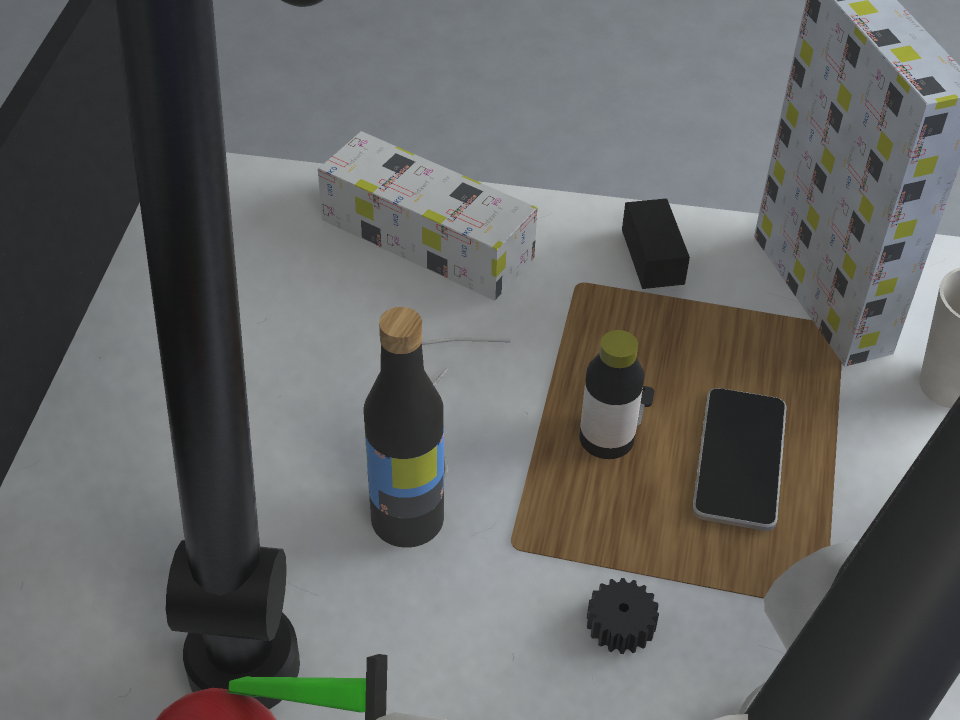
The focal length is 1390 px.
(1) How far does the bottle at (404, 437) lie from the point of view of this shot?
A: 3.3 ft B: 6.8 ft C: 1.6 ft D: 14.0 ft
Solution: A
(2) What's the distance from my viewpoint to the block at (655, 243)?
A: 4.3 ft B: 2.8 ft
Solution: A
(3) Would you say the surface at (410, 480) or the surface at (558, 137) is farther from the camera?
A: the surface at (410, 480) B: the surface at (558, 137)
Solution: B
